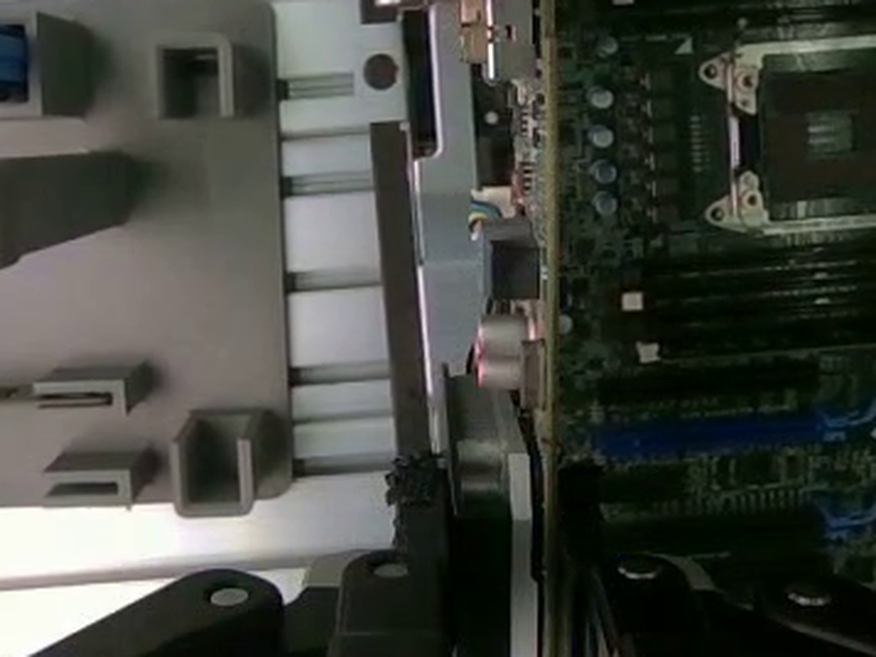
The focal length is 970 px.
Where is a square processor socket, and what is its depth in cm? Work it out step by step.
Pixel: (828, 116)
Edges: (817, 42), (824, 229)
Size in pixels = √((824 - 817)² + (229 - 42)²) = 187 px
True size ≈ 7.3 cm
Distance from the camera = focal length × true size / size in pixels = 970 × 7.3 / 187 = 37.9 cm
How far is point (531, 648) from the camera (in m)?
0.14
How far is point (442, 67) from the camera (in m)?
0.24
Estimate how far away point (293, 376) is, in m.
0.40
